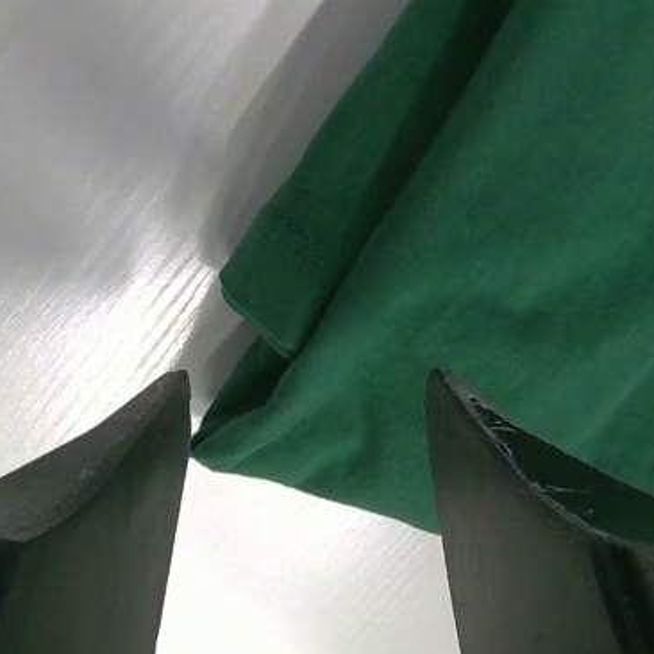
Aligning the TCP with the green t-shirt seen at (595, 193) requires a shift to the right.
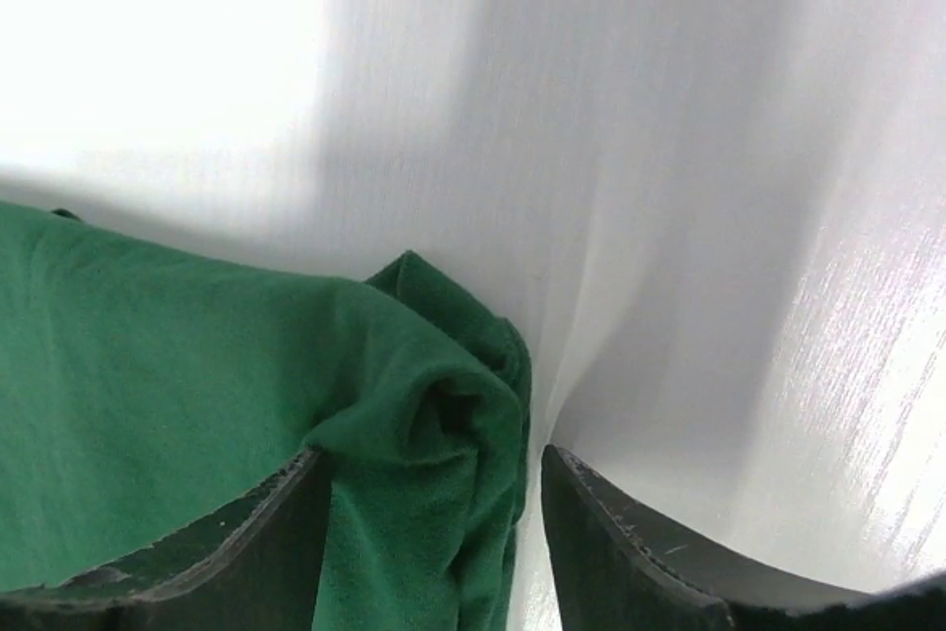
Aligning the TCP with the green t-shirt seen at (127, 386) requires a shift to the left.
